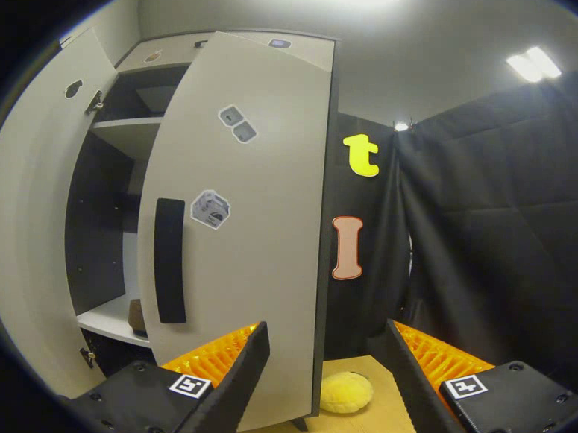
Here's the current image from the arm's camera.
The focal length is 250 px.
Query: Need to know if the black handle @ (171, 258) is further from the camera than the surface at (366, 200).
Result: no
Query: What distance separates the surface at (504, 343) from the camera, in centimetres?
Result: 46.3 centimetres
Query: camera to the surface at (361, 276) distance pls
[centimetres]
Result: 103.9 centimetres
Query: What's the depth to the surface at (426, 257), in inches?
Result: 36.8 inches
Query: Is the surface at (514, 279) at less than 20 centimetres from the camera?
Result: no
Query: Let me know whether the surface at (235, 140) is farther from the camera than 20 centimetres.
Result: yes
